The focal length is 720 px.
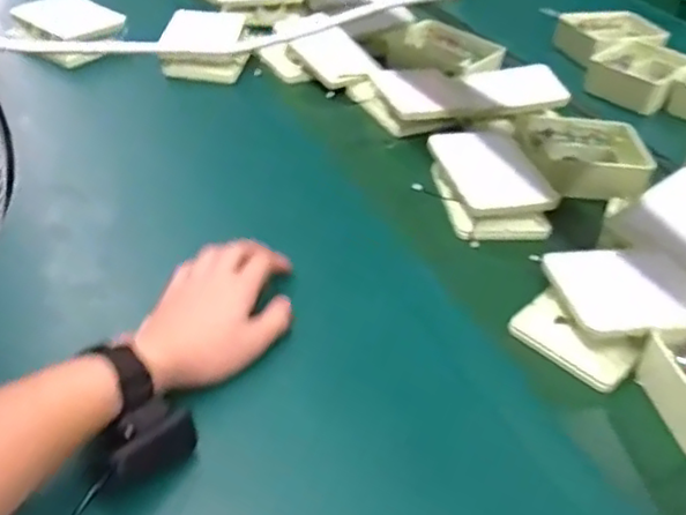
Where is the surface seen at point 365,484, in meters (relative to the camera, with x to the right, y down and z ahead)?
(0.017, 0.168, 0.533)

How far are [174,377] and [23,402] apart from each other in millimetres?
121

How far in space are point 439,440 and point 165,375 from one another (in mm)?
214

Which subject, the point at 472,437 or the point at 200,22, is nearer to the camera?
the point at 472,437

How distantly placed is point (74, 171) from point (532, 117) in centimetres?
52.7

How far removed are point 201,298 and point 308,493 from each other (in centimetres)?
17.0

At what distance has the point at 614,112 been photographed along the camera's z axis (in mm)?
1008

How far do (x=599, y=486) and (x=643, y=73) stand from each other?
704 millimetres

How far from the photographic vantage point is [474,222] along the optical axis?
29.02 inches

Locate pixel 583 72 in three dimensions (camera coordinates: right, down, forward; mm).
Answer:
(345, -266, 1030)

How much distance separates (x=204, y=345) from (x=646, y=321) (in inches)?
14.31

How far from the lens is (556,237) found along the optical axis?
751 mm

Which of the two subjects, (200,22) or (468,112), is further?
(200,22)

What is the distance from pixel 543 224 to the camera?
74.4cm

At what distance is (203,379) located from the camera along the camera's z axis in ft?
1.72

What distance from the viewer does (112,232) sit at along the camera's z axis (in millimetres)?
698

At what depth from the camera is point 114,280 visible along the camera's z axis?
0.67 metres

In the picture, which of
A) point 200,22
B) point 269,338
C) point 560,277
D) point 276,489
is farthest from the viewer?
point 200,22

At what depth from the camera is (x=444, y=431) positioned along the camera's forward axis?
0.56 meters

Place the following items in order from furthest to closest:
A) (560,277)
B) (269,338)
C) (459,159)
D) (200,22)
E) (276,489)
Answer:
(200,22), (459,159), (560,277), (269,338), (276,489)

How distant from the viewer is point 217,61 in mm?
957

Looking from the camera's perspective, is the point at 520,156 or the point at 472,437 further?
the point at 520,156

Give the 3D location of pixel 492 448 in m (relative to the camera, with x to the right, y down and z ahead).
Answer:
(0.114, 0.146, 0.547)
